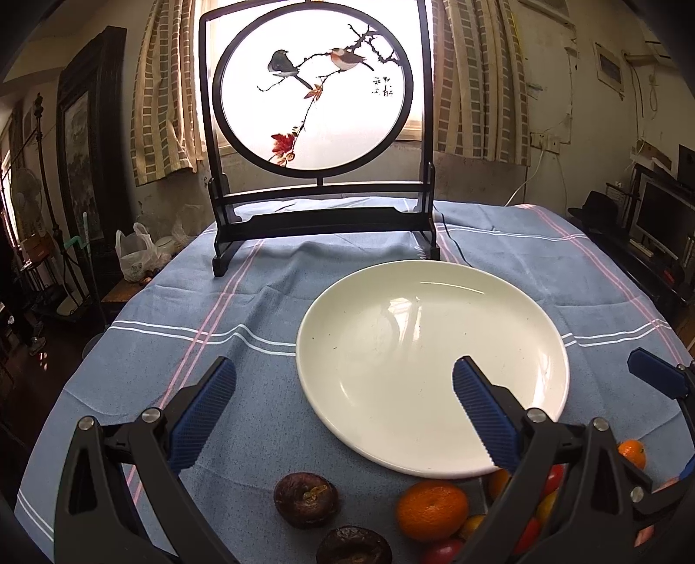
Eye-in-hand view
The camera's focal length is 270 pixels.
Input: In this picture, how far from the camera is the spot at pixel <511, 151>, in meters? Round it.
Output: 0.77 meters
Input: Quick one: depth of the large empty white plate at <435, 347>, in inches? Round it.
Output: 10 inches
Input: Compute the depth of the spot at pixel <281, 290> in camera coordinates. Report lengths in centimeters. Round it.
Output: 33 centimeters
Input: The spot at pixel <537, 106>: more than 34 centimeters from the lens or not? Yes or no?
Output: yes
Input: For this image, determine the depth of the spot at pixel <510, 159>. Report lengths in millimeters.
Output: 785 millimeters
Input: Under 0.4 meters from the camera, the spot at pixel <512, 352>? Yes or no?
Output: yes
